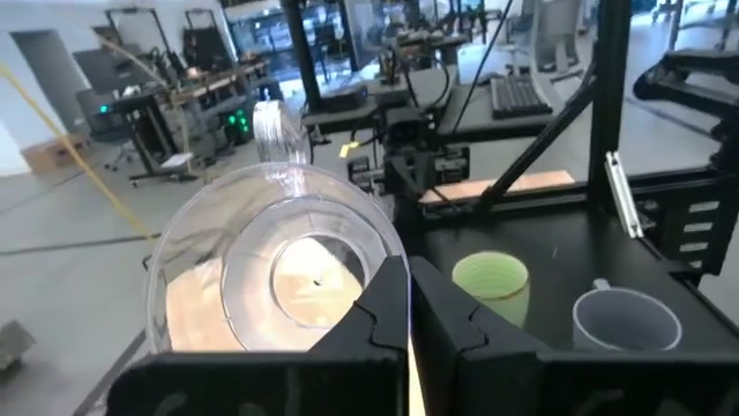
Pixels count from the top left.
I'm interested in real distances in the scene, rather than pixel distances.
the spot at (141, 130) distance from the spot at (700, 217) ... 532.6cm.
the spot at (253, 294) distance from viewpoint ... 14.7cm.
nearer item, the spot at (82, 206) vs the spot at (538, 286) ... The spot at (538, 286).
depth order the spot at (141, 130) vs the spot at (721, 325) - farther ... The spot at (141, 130).
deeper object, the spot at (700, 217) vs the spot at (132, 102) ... The spot at (132, 102).
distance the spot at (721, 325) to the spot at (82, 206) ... 563.8cm.
